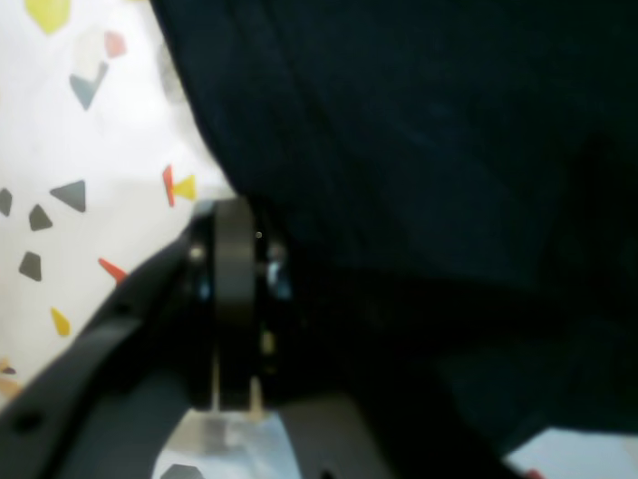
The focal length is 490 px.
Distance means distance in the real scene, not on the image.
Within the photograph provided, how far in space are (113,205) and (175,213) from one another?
16 mm

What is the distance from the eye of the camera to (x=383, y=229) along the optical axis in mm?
109

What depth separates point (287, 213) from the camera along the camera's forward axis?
0.108 m

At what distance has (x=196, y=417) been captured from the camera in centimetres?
12.4

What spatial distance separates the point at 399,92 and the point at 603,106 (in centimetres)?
3.9

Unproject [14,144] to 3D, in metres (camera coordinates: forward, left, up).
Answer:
(0.110, 0.074, 0.023)

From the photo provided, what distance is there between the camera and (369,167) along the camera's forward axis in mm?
107

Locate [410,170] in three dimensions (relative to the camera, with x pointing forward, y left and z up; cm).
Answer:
(10.7, -1.8, 1.4)

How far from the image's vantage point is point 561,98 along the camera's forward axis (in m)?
0.106

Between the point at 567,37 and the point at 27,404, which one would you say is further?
the point at 567,37

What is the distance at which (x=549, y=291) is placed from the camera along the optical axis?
0.110 meters

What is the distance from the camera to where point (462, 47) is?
104 millimetres

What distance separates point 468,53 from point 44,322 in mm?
118

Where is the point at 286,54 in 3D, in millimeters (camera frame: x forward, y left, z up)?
(101, 7, 37)

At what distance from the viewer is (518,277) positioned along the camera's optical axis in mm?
110

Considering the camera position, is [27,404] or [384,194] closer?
[27,404]

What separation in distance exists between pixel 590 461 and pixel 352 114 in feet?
0.306

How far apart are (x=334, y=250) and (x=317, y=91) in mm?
34

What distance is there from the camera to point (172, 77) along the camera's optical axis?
4.07 inches

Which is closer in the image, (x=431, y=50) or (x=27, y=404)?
(x=27, y=404)
